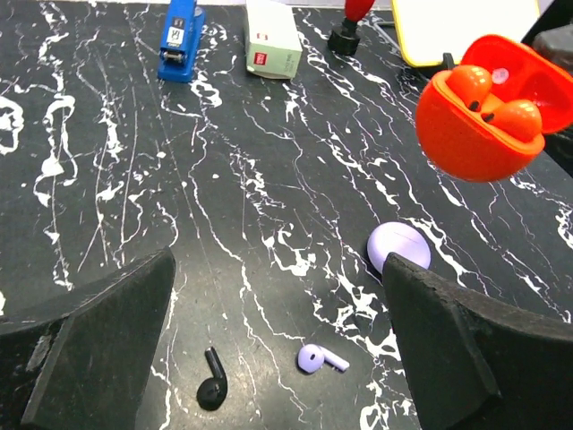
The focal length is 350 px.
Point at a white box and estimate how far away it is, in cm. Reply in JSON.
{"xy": [273, 40], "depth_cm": 36.3}
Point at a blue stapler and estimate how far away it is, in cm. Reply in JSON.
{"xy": [182, 31], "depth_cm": 33.6}
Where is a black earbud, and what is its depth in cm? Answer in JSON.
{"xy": [212, 383], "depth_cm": 19.1}
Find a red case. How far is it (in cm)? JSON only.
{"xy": [487, 106], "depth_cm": 13.2}
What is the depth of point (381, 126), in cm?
38.3
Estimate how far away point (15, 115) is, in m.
0.282
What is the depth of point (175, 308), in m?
0.221
